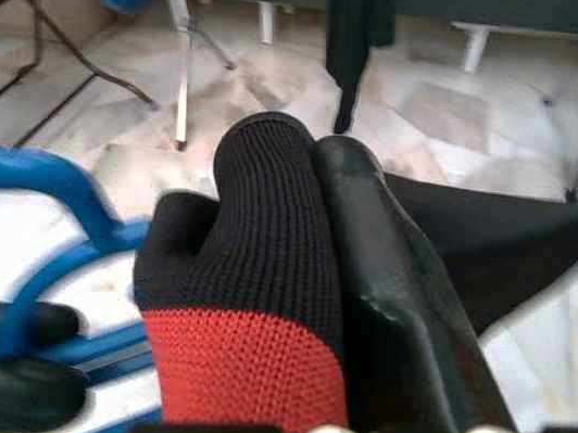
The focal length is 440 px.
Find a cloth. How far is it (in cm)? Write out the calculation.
Pixel: (238, 293)
Edges: (136, 295), (335, 266)
Apparent size = sqrt((335 - 136)^2 + (295 - 266)^2) = 201 px
Physical size: about 3.2 cm
Depth = focal length * physical size / apparent size = 440 * 3.2 / 201 = 7.0 cm
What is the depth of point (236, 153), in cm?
8.0
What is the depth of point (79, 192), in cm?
10.3
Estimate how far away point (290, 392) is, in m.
0.063
